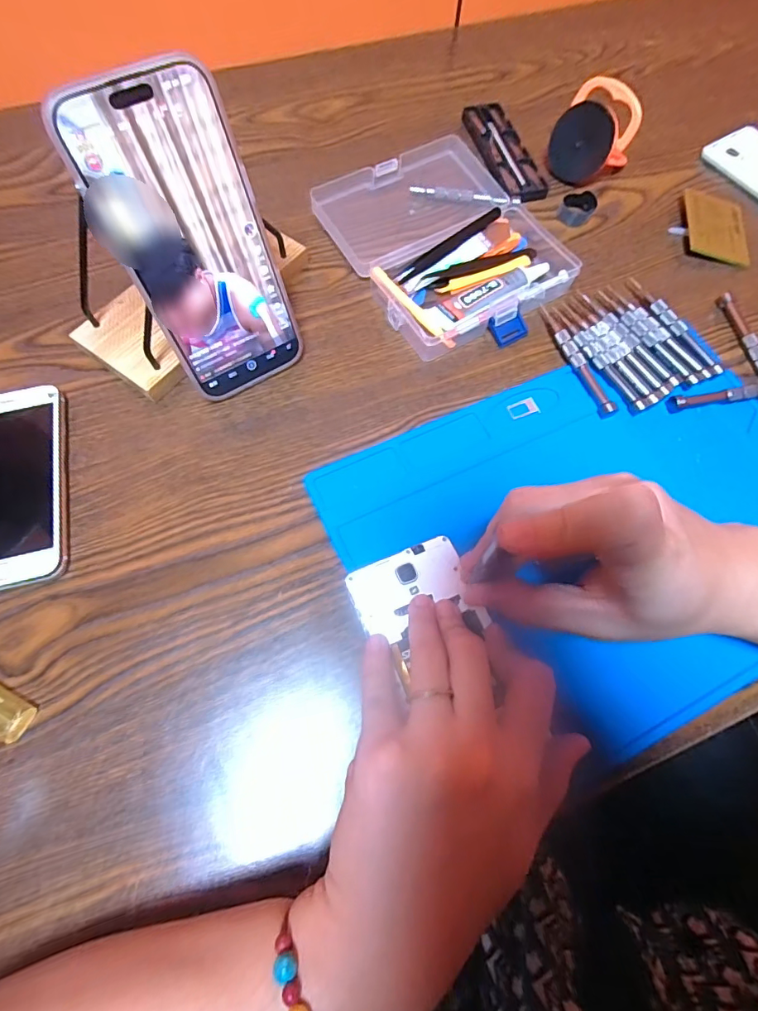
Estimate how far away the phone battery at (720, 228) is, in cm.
40.2
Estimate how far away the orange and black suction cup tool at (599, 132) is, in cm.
40.7
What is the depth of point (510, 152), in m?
0.43
